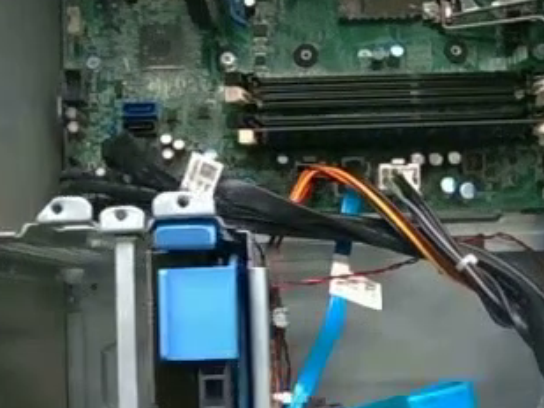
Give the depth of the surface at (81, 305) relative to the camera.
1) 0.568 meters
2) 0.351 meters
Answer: 2)
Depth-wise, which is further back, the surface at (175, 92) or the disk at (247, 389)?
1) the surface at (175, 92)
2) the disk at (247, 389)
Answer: 1)
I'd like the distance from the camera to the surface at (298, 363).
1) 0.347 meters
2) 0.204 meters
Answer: 1)
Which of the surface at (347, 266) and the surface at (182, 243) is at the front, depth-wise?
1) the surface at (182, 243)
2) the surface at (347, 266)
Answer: 1)
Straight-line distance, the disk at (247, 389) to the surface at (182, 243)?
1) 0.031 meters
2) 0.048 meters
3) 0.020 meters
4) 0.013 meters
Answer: 2)
